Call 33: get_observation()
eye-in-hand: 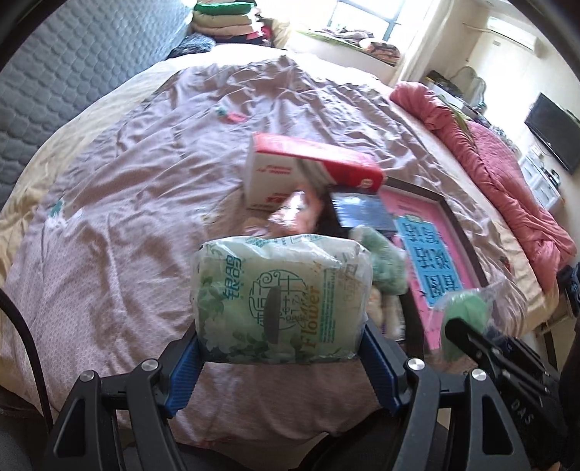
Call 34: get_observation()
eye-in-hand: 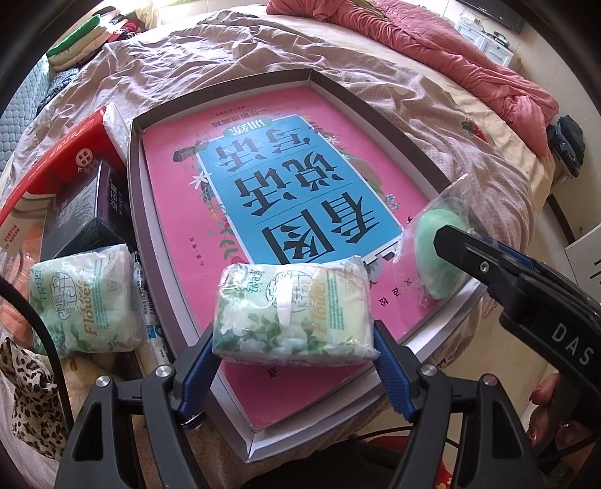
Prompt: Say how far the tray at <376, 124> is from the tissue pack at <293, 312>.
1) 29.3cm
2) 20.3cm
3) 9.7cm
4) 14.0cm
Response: 2) 20.3cm

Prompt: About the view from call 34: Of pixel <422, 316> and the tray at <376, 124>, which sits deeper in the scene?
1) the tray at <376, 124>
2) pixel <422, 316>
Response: 1) the tray at <376, 124>

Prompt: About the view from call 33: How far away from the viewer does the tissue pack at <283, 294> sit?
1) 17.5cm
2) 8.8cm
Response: 2) 8.8cm

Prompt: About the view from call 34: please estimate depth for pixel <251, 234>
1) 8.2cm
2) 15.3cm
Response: 2) 15.3cm

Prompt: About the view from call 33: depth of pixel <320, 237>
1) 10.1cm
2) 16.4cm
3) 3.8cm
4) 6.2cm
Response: 1) 10.1cm

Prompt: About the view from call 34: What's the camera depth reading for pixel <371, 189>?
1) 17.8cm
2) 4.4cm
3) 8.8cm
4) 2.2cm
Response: 1) 17.8cm

